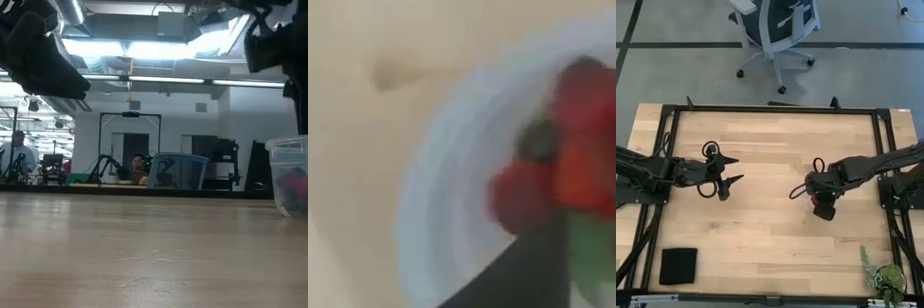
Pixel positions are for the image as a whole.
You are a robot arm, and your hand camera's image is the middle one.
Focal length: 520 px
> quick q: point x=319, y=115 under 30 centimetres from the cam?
Yes.
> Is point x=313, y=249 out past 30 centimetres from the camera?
No.
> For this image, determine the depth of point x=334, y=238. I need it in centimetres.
Maybe 22.3 centimetres.
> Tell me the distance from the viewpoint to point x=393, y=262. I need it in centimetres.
21.9 centimetres from the camera.
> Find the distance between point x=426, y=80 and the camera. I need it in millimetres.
200 millimetres from the camera.
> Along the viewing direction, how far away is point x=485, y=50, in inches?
7.5 inches, roughly.
